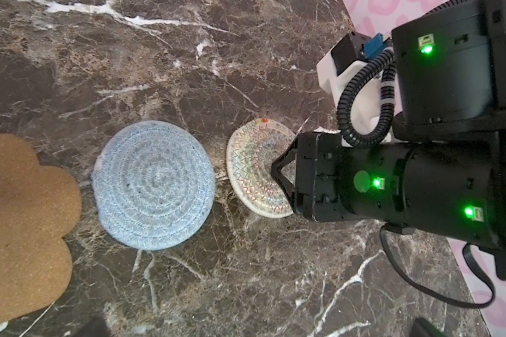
What's the minimum gripper opening that fits around the grey-blue coaster at (152, 173)?
About 102 millimeters

depth from camera for the grey-blue coaster at (152, 173)
About 272 millimeters

